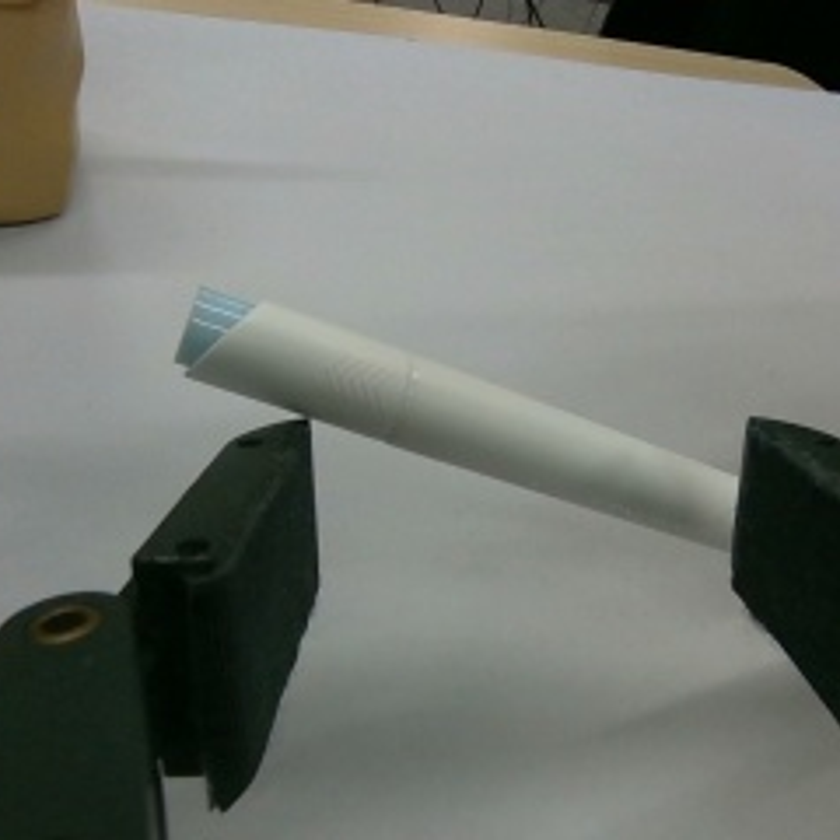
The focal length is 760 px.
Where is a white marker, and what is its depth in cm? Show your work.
Position in the image: (260, 351)
Opposite edges: (449, 460), (476, 380)
Span in the image = √((476 − 449)² + (460 − 380)²) = 84 px
True span ≈ 1.1 cm
Distance = focal length × true span ÷ span in the image = 760 × 1.1 ÷ 84 = 10.0 cm
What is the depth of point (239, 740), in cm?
7.0
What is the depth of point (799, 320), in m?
0.298
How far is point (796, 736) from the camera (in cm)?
16.6
